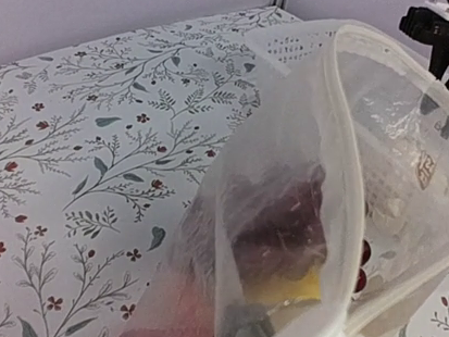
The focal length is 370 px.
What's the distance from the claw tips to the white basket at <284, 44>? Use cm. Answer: 43.7 centimetres
